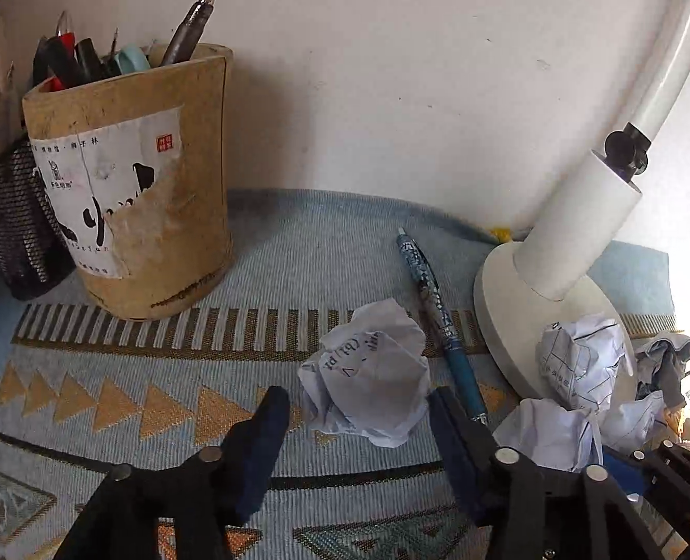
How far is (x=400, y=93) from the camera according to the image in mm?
165

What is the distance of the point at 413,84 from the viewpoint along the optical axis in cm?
16.1

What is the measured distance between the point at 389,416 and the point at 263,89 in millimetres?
177

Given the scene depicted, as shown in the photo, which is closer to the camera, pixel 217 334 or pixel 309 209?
pixel 217 334

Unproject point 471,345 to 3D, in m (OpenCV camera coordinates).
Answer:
(0.072, 0.036, 0.170)

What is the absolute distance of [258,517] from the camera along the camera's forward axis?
0.312ft

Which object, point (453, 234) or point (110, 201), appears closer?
point (110, 201)

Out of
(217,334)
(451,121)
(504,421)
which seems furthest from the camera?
(451,121)

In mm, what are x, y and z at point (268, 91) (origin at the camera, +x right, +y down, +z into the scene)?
(-44, -109, 157)

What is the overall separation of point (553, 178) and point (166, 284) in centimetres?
27.6

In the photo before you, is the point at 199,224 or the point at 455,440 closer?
the point at 455,440

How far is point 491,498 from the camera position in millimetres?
58

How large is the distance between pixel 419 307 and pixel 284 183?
0.119m

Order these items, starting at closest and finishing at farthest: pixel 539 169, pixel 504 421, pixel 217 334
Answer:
pixel 504 421 → pixel 217 334 → pixel 539 169

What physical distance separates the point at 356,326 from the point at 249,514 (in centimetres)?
7.0

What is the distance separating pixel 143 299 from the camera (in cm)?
13.1

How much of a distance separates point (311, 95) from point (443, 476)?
209 millimetres

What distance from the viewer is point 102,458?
0.304 feet

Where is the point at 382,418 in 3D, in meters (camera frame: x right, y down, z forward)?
(0.013, 0.047, 0.102)

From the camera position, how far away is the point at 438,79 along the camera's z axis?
158 mm

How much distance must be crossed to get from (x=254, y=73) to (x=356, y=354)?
0.517 ft

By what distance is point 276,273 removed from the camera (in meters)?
0.180

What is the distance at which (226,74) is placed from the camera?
0.100 m
